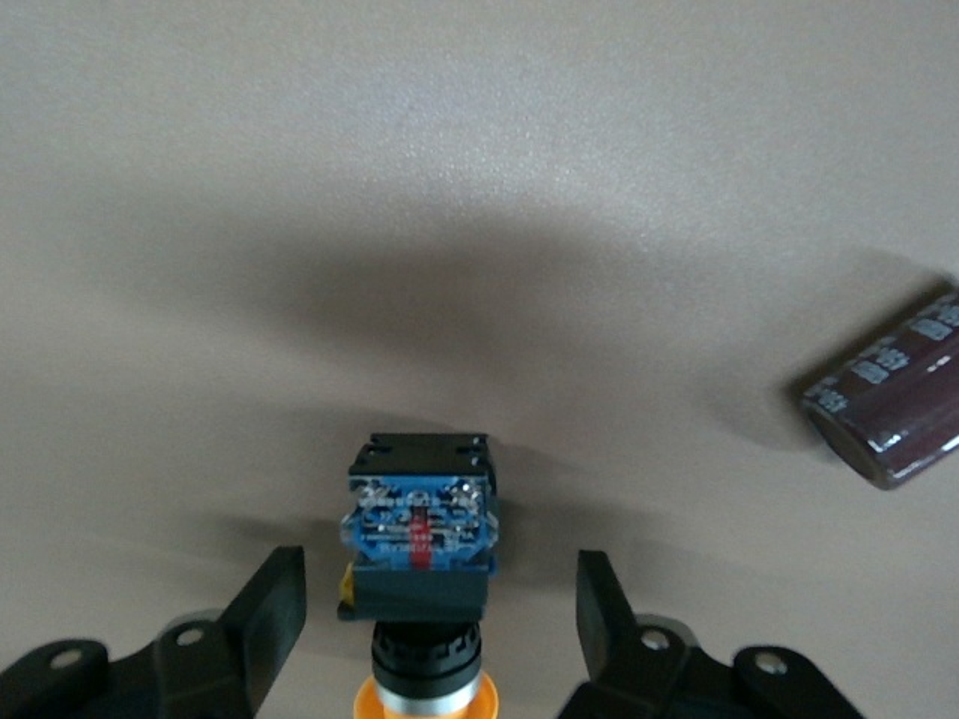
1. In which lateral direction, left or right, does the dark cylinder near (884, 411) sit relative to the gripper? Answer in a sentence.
From the hand's current position, the dark cylinder near (884, 411) is to the right.
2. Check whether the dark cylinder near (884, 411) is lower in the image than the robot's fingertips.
No.
